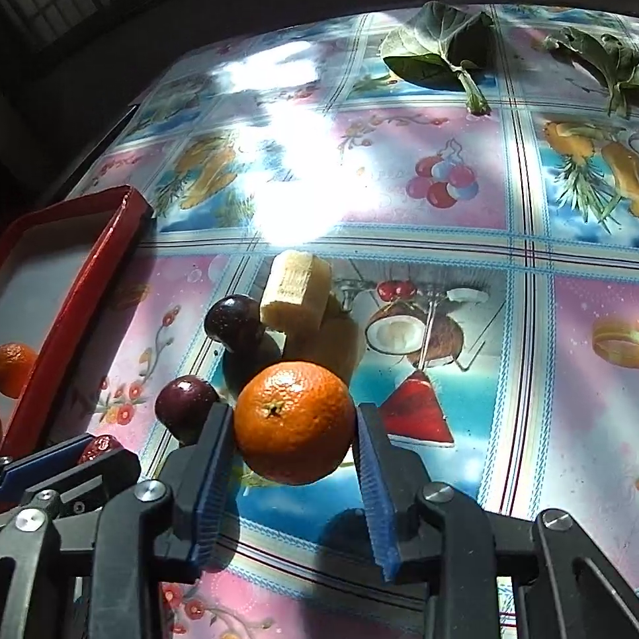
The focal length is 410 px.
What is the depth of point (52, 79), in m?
1.349
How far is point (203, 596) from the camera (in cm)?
12.7
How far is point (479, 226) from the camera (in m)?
0.179
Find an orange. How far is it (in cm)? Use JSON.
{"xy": [294, 417], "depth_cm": 10.8}
